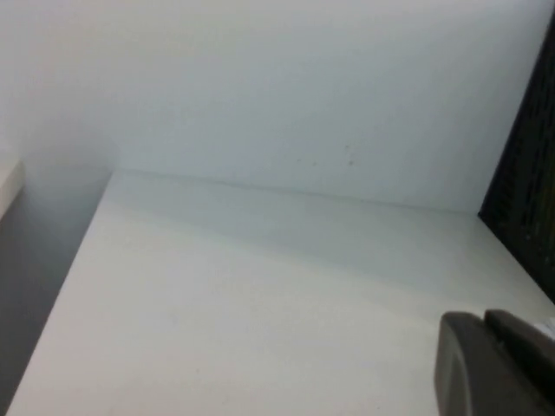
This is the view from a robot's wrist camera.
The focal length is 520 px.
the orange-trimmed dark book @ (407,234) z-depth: no orange-trimmed dark book visible
sensor-to-spot at (339,239) distance: 57.2 centimetres
the spot at (550,147)–the spot at (543,38) distance: 12.3 centimetres
